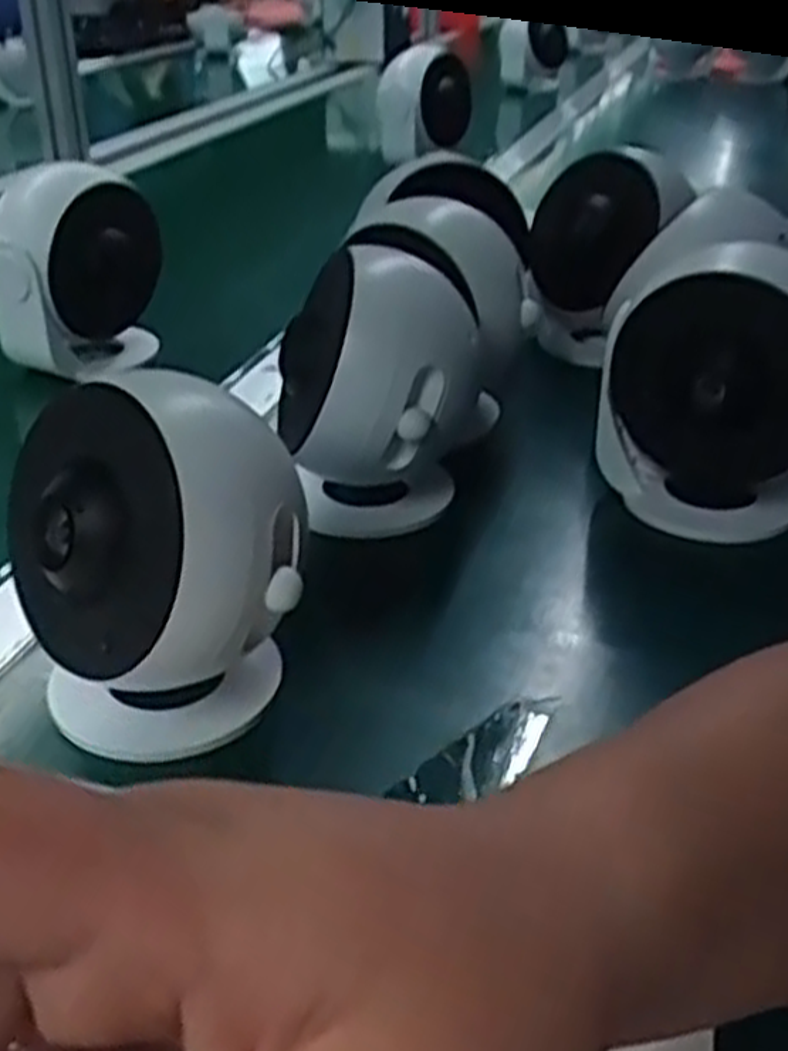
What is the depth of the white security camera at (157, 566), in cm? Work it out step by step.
Opposite edges: (157, 369), (157, 764)
Actual size ~ 14.5 cm
Apparent size = 764 - 369 = 395 px
Focal length ~ 1080 px
Depth = focal length * actual size / apparent size = 1080 * 14.5 / 395 = 39.6 cm
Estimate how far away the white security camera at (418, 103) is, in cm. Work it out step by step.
Opposite edges: (424, 42), (424, 153)
Actual size ~ 13.7 cm
Apparent size = 153 - 42 = 111 px
Depth = focal length * actual size / apparent size = 1080 * 13.7 / 111 = 133.3 cm
